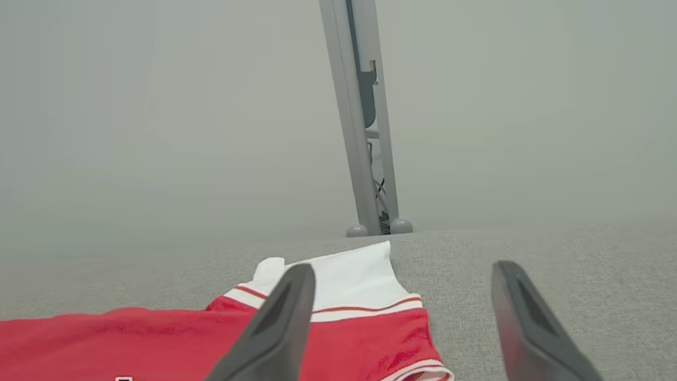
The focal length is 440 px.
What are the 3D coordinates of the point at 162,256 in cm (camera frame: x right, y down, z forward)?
(-18.6, 7.2, 49.2)

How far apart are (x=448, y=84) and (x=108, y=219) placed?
61.5 centimetres

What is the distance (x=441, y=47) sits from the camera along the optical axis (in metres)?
0.640

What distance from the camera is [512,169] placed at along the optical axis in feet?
2.261

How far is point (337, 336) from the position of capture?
293 mm

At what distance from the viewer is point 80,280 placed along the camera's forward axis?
18.26 inches

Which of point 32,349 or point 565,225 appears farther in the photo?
point 565,225

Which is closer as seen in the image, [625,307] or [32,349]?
[625,307]

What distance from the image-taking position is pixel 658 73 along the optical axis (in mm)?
598

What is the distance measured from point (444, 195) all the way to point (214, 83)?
0.393 meters

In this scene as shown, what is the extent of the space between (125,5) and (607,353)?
0.717m

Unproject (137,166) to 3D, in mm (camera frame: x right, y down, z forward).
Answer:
(-322, -36, 765)

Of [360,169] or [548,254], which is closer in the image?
[548,254]

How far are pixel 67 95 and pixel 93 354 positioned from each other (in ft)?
1.771

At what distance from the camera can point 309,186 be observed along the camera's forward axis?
2.435 ft

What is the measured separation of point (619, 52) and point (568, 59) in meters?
0.071

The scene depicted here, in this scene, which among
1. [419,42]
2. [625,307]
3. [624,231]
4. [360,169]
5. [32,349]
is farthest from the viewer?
[360,169]

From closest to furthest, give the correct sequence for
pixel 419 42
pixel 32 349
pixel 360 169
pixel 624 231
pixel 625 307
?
1. pixel 625 307
2. pixel 32 349
3. pixel 624 231
4. pixel 419 42
5. pixel 360 169

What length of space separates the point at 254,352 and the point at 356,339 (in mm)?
222

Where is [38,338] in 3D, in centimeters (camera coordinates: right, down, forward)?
(-22.3, 11.1, 34.6)

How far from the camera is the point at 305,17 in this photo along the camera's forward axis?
645 mm

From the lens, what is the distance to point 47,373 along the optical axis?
31.0 centimetres

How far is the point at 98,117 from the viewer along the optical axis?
740mm
